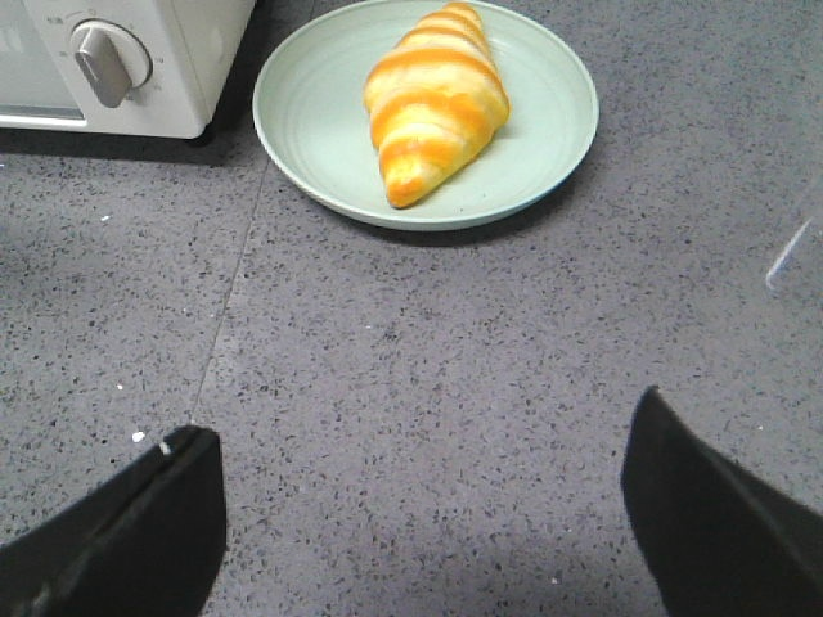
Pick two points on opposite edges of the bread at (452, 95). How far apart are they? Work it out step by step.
Physical size: about 7.6 cm
Edge pixels: (370, 124), (500, 79)
Apparent size = sqrt((500 - 370)^2 + (124 - 79)^2) = 138 px
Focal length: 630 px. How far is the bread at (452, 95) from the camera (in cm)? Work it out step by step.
Depth = focal length * physical size / apparent size = 630 * 7.6 / 138 = 34.7 cm
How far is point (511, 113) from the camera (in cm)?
39.1
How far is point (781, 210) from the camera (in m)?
0.35
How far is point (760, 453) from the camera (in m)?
0.28
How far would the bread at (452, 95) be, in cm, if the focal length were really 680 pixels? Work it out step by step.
Depth = focal length * physical size / apparent size = 680 * 7.6 / 138 = 37.4 cm
